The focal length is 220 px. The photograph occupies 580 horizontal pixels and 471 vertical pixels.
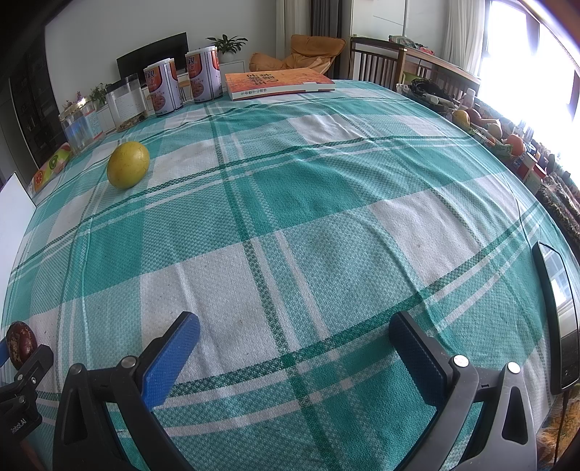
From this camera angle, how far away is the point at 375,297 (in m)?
0.117

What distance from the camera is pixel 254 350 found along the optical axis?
10.1 cm

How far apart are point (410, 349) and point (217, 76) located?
0.497 metres

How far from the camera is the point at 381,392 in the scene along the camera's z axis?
8.6 cm

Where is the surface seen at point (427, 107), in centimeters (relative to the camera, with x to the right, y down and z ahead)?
(40.8, -43.0, 48.2)

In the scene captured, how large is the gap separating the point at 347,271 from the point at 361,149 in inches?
5.95

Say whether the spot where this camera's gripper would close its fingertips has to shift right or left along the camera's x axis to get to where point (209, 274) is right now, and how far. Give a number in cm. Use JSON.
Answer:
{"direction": "left", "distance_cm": 5.1}

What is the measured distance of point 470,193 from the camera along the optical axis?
17.7 cm

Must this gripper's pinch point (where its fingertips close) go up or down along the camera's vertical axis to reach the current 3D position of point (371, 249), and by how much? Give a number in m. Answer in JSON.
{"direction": "up", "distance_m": 0.037}

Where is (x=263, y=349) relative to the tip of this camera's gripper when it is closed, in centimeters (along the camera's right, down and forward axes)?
(-1.6, 1.3, -2.8)

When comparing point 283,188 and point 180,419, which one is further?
point 283,188

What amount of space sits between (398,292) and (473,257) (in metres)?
0.081

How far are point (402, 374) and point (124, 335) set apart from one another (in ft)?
0.521

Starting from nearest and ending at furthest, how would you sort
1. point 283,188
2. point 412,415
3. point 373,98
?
point 412,415 → point 283,188 → point 373,98

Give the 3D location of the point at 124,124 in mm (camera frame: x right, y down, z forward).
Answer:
(-357, -264, 314)

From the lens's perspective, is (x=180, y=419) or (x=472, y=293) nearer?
(x=180, y=419)

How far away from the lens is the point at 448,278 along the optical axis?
122 mm

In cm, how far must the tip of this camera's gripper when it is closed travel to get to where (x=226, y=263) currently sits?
5.0

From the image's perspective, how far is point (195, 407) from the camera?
0.266 feet

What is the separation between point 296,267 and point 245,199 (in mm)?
71

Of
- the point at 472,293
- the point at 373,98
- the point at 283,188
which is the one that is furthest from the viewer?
the point at 373,98

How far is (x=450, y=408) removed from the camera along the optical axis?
0.039m

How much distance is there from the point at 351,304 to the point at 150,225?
0.516 feet

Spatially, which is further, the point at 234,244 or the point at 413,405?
the point at 234,244

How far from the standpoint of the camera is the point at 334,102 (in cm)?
30.9

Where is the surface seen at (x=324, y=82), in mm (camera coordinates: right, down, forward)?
(62, -327, 344)

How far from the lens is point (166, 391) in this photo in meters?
0.065
